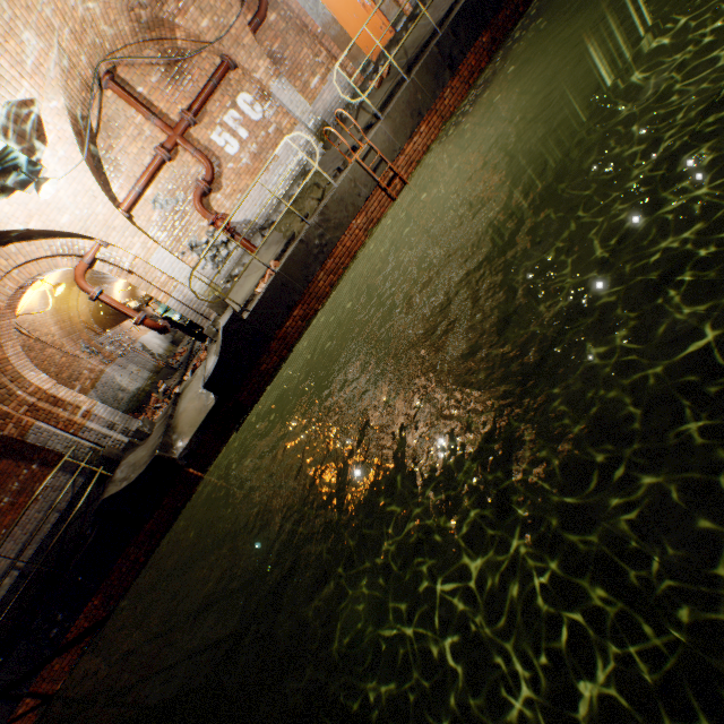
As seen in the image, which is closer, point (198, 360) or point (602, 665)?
point (602, 665)

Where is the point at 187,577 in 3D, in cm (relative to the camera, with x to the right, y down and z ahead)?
(-407, 501, 842)

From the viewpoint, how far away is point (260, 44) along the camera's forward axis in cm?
852

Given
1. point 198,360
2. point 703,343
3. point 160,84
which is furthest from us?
point 198,360

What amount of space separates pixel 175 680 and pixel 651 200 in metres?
15.7

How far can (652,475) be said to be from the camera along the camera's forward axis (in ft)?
17.5

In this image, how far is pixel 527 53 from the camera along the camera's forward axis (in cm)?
861

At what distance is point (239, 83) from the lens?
853cm

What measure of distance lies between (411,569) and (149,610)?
20.0 ft

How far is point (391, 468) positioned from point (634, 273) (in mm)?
6610

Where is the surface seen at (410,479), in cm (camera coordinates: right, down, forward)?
(113, 274, 848)

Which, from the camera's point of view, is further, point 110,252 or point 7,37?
point 110,252

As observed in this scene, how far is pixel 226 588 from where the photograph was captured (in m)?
8.86

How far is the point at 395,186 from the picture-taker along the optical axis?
8.16 meters

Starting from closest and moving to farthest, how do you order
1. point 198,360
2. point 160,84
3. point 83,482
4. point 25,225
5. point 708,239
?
1. point 708,239
2. point 25,225
3. point 160,84
4. point 83,482
5. point 198,360

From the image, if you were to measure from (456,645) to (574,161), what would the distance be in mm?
11305

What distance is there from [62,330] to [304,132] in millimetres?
10719

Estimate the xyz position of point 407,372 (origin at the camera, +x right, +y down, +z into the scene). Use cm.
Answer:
(119, 28, 937)

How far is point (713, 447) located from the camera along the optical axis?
4.98 m

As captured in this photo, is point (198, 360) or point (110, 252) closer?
point (110, 252)

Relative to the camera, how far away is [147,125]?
8.09 metres

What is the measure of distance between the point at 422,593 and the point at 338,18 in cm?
1322

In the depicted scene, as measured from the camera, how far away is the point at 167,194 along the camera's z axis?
27.9ft
